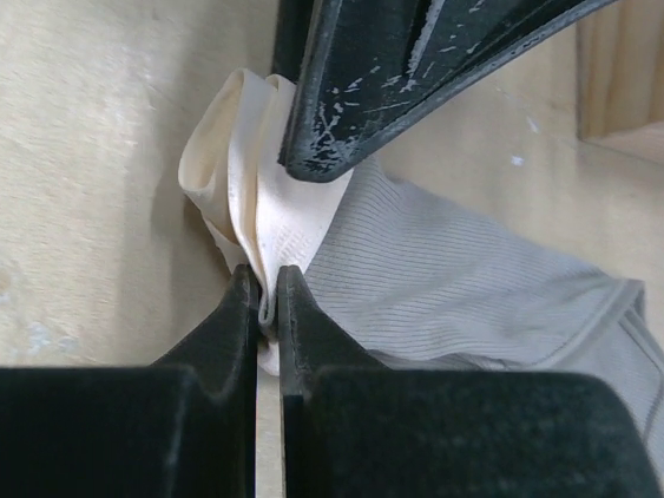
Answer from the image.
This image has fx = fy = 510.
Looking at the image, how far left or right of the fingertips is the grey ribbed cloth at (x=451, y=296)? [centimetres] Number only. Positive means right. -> 7.2
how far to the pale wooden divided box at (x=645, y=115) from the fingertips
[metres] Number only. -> 0.193
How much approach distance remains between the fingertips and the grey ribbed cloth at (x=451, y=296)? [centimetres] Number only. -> 2.3
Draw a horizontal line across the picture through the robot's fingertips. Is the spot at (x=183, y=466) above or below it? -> below
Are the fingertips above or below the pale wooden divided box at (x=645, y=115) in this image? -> below
